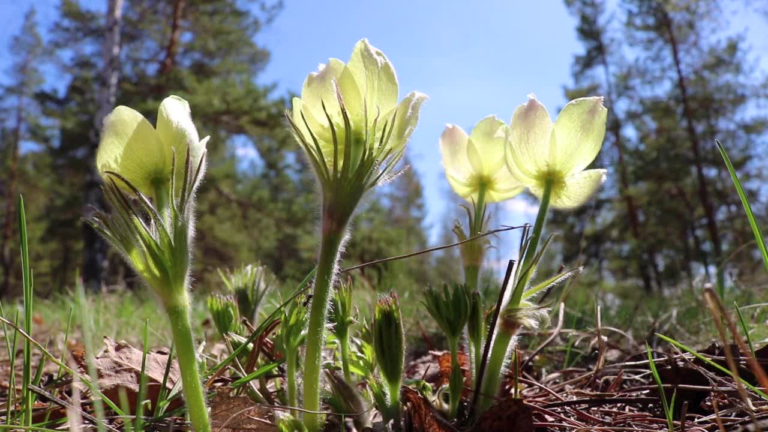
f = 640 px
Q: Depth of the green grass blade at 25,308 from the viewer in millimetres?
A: Roughly 244 millimetres.
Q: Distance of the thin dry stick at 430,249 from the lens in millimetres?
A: It's about 242 millimetres away.
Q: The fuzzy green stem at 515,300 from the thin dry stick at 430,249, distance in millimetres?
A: Roughly 39 millimetres.
